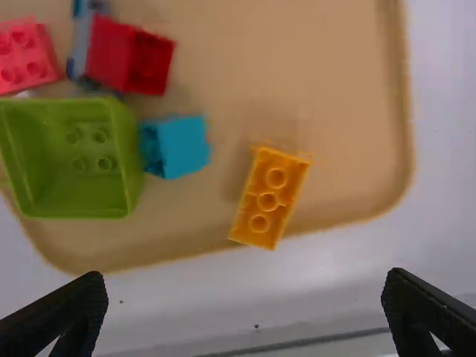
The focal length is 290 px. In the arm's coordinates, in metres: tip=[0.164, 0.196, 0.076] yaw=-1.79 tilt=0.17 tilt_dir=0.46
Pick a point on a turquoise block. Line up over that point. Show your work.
Turquoise block: at (178, 146)
Going straight down, the gripper lands at: (260, 192)
Error right in the picture ≈ -0.047 m
Error up in the picture ≈ 0.028 m
Picture right, in the arm's axes = (cos(yaw), sin(yaw)) = (cos(-1.79), sin(-1.79)) = (-0.217, -0.976)
Picture up, in the arm's axes = (-sin(yaw), cos(yaw)) = (0.976, -0.217)
Move = error right × picture right + error up × picture up = -0.047 × (-0.217, -0.976) + 0.028 × (0.976, -0.217) = (0.038, 0.040) m
New position = tip + move = (0.164, 0.196) + (0.038, 0.040) = (0.202, 0.236) m
Distance to move = √(0.038² + 0.040²) = 0.055 m
Lined up to begin with (within 0.02 m)? 0.055 ≥ 0.02, so no
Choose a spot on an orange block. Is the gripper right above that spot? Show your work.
Orange block: at (270, 195)
Going straight down, the gripper lands at: (260, 192)
Error right in the picture ≈ 0.006 m
Error up in the picture ≈ -0.003 m
Picture right, in the arm's axes = (cos(yaw), sin(yaw)) = (cos(-1.79), sin(-1.79)) = (-0.217, -0.976)
Picture up, in the arm's axes = (-sin(yaw), cos(yaw)) = (0.976, -0.217)
Move = error right × picture right + error up × picture up = 0.006 × (-0.217, -0.976) + (-0.003) × (0.976, -0.217) = (-0.004, -0.005) m
New position = tip + move = (0.164, 0.196) + (-0.004, -0.005) = (0.160, 0.191) m
Distance to move = √((-0.004)² + (-0.005)²) = 0.006 m
Lined up (within 0.02 m)? 0.006 < 0.02, so yes
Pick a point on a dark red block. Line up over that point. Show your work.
Dark red block: at (129, 58)
Going straight down, the gripper lands at: (260, 192)
Error right in the picture ≈ -0.066 m
Error up in the picture ≈ 0.075 m
Picture right, in the arm's axes = (cos(yaw), sin(yaw)) = (cos(-1.79), sin(-1.79)) = (-0.217, -0.976)
Picture up, in the arm's axes = (-sin(yaw), cos(yaw)) = (0.976, -0.217)
Move = error right × picture right + error up × picture up = -0.066 × (-0.217, -0.976) + 0.075 × (0.976, -0.217) = (0.088, 0.048) m
New position = tip + move = (0.164, 0.196) + (0.088, 0.048) = (0.252, 0.244) m
Distance to move = √(0.088² + 0.048²) = 0.100 m
Lined up to begin with (within 0.02 m)? 0.100 ≥ 0.02, so no
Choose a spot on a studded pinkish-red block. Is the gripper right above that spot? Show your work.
Studded pinkish-red block: at (27, 58)
Going straight down, the gripper lands at: (260, 192)
Error right in the picture ≈ -0.132 m
Error up in the picture ≈ 0.078 m
Picture right, in the arm's axes = (cos(yaw), sin(yaw)) = (cos(-1.79), sin(-1.79)) = (-0.217, -0.976)
Picture up, in the arm's axes = (-sin(yaw), cos(yaw)) = (0.976, -0.217)
Move = error right × picture right + error up × picture up = -0.132 × (-0.217, -0.976) + 0.078 × (0.976, -0.217) = (0.105, 0.112) m
New position = tip + move = (0.164, 0.196) + (0.105, 0.112) = (0.269, 0.308) m
Distance to move = √(0.105² + 0.112²) = 0.154 m
Lined up (within 0.02 m)? 0.154 ≥ 0.02, so no
